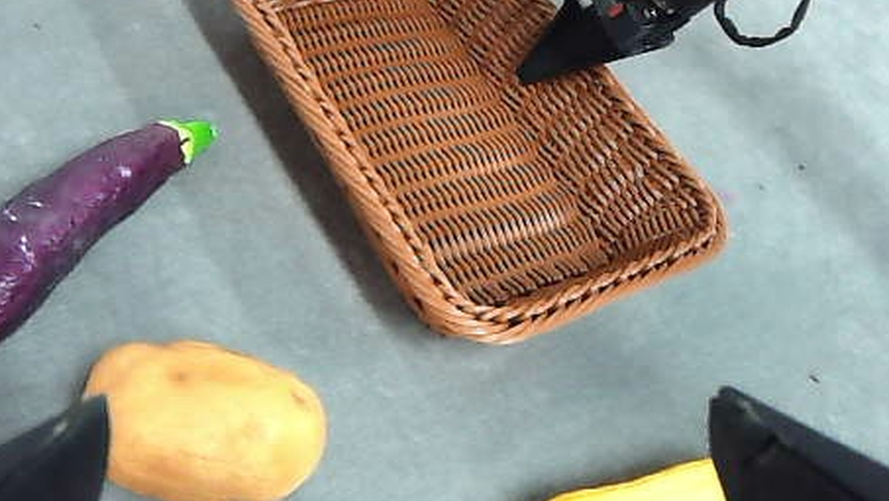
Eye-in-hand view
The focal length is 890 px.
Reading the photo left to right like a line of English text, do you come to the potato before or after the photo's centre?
Before.
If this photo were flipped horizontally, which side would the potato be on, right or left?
Right.
